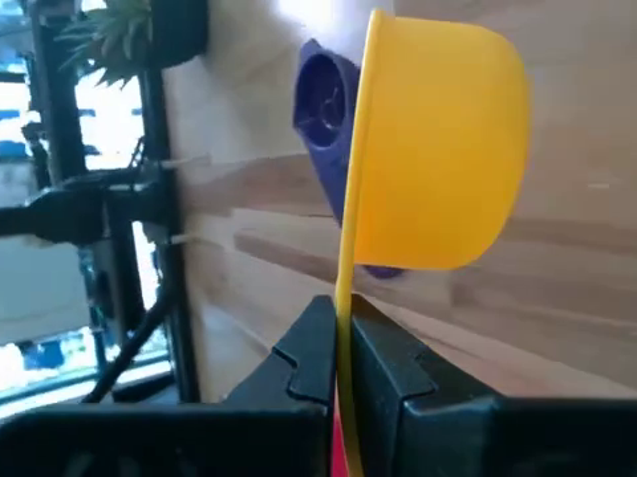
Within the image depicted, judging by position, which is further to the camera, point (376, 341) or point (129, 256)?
point (129, 256)

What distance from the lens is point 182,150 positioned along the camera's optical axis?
0.561 meters

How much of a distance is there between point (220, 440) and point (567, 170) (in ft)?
0.518

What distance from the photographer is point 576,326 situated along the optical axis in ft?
0.521

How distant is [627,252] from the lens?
0.142m

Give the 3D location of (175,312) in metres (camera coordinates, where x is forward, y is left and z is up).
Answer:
(0.651, 0.220, -0.113)

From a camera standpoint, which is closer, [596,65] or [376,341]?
[376,341]

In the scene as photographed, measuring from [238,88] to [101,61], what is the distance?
141 millimetres

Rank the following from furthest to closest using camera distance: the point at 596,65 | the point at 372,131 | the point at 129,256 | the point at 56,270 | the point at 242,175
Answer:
the point at 56,270 → the point at 129,256 → the point at 242,175 → the point at 596,65 → the point at 372,131

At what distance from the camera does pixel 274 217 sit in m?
0.357

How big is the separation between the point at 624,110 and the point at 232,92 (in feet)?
1.065

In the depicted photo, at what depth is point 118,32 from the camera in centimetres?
37.1

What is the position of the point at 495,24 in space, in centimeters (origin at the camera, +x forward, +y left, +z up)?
(16.8, -6.8, 8.3)

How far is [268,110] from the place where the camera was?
0.337 m

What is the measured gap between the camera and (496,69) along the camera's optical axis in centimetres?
9.8

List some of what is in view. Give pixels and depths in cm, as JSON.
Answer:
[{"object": "yellow cup", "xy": [437, 146], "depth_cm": 9.5}]

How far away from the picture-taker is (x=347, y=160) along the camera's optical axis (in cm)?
22.3

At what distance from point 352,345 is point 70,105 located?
957 mm
